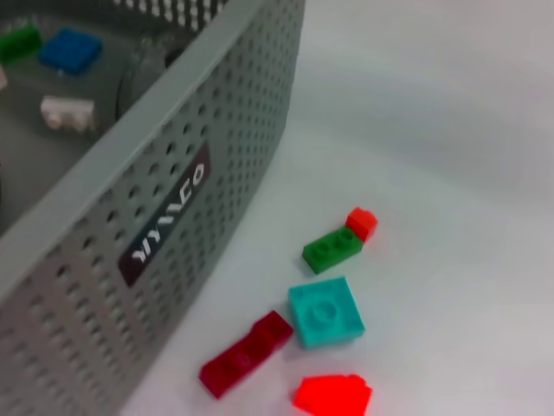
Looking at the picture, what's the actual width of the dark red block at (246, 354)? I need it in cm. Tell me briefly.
Probably around 1.5 centimetres.
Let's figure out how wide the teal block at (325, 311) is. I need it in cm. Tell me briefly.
It measures about 3.4 centimetres.
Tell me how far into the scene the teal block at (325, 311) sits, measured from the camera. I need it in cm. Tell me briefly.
27.1 centimetres, roughly.
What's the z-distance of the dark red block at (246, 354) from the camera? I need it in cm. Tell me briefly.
I'd estimate 25.7 centimetres.
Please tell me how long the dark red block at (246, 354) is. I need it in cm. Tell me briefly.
close to 5.0 centimetres
